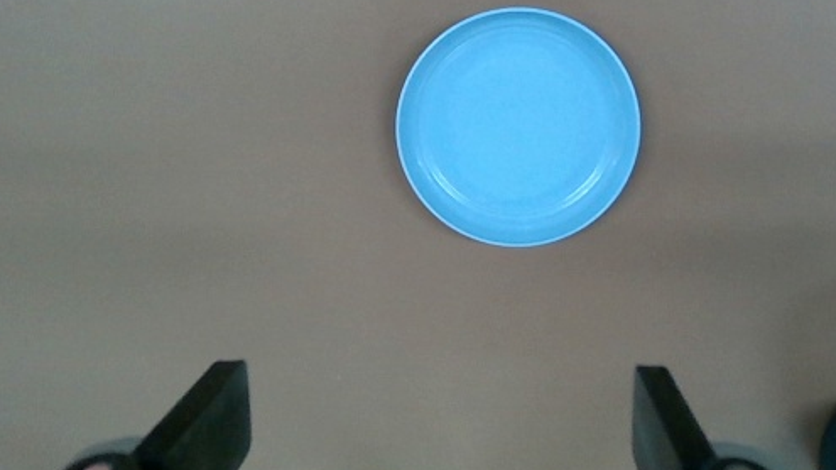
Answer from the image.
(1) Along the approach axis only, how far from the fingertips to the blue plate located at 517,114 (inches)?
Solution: 15.3 in
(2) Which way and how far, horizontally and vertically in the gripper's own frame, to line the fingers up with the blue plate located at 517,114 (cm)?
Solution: right: 3.7 cm and up: 3.9 cm
